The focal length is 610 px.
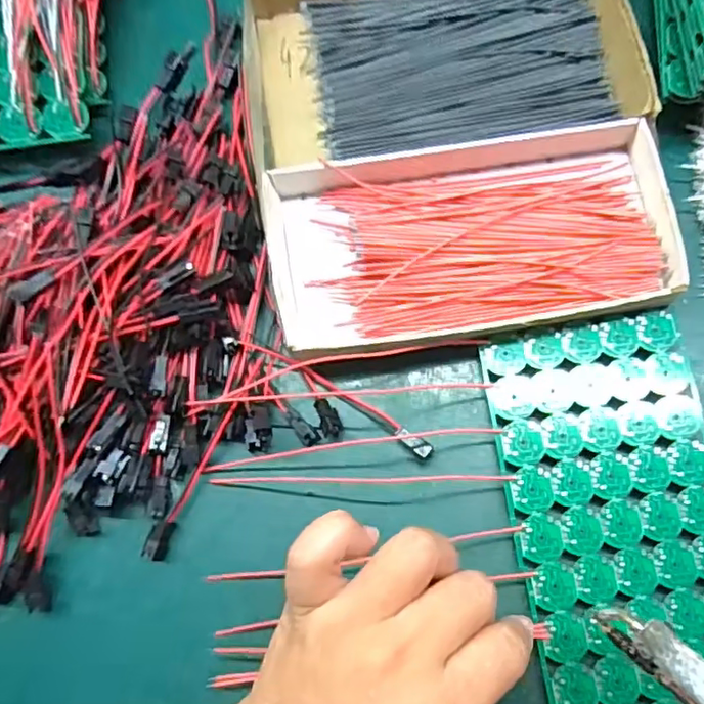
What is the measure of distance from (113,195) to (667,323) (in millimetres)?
272

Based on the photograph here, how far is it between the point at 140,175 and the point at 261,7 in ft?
0.35

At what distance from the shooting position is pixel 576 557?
25.0 cm

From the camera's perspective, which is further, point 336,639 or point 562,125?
point 562,125

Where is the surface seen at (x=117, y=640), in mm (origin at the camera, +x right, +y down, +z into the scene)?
(-99, 127, 271)

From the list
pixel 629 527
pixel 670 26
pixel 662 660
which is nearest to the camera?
pixel 662 660

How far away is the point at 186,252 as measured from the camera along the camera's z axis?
316mm

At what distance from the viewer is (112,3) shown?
388 mm

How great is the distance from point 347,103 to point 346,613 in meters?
0.25

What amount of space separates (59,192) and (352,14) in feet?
0.56

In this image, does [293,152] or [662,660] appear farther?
[293,152]

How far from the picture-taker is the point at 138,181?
0.34m

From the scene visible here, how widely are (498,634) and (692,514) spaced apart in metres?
0.12

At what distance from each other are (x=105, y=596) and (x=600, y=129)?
323 millimetres

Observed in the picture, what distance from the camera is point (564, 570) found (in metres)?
0.25

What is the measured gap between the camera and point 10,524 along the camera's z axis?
0.974ft

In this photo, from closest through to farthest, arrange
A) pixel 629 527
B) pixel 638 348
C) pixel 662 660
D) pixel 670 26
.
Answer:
pixel 662 660
pixel 629 527
pixel 638 348
pixel 670 26

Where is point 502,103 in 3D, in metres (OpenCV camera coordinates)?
(0.080, -0.122, 0.327)

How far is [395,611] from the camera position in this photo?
0.654ft

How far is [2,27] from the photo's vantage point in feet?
1.19

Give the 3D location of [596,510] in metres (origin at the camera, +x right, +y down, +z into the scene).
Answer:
(0.111, 0.072, 0.255)

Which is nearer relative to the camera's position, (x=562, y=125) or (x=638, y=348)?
(x=638, y=348)

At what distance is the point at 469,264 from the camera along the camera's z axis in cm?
29.7
